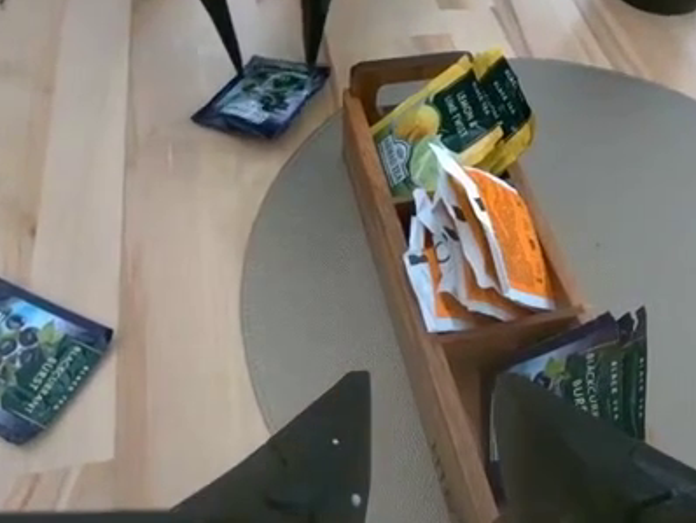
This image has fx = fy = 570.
Would the dark tea sachet at (9, 364) be on the right or left hand side of a person facing the camera head-on?

Right.

Swinging the camera left or right would put the dark tea sachet at (9, 364) farther from the centre of view. Which is it?

Right.

